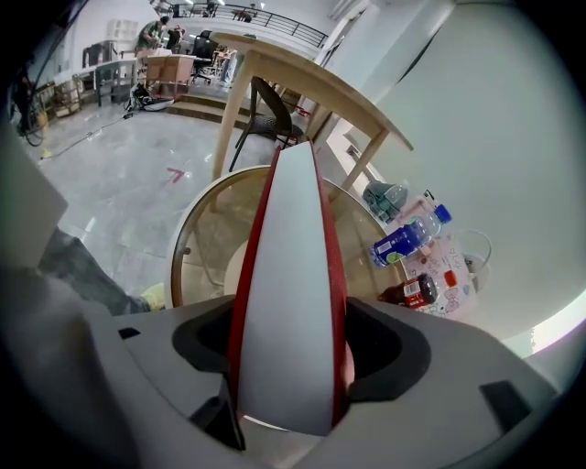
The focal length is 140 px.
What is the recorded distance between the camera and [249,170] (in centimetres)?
31.2

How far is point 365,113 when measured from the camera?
35.6cm

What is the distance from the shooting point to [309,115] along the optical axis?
1.24 metres

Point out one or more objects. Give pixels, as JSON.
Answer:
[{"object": "book", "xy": [288, 230]}]

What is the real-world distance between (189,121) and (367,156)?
1.90 metres

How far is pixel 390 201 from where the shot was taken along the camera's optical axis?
0.53 m

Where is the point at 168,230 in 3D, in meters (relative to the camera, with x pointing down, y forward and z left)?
(-0.002, 0.543, 0.607)

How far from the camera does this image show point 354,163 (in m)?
1.10

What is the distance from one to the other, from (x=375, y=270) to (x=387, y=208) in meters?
0.38

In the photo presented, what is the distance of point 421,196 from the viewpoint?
1.274ft

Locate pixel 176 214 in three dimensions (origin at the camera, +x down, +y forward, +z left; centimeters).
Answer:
(-8.4, 59.9, 61.5)

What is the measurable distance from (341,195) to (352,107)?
1.005 feet

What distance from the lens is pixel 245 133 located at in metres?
0.80

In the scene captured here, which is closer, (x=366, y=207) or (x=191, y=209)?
(x=191, y=209)

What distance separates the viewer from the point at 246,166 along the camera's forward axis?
42.43 inches

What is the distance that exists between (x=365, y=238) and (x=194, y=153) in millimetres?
1308

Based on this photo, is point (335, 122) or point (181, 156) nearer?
point (181, 156)

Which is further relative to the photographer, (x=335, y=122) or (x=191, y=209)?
(x=335, y=122)
